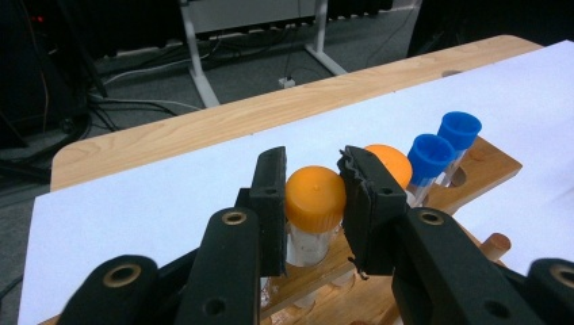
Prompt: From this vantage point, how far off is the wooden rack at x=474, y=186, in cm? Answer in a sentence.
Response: From the viewpoint of this photo, the wooden rack at x=474, y=186 is 15.5cm away.

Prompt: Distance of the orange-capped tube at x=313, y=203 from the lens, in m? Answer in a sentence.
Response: Along the camera's viewing axis, the orange-capped tube at x=313, y=203 is 0.086m out.

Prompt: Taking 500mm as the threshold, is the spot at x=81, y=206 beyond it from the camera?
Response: no

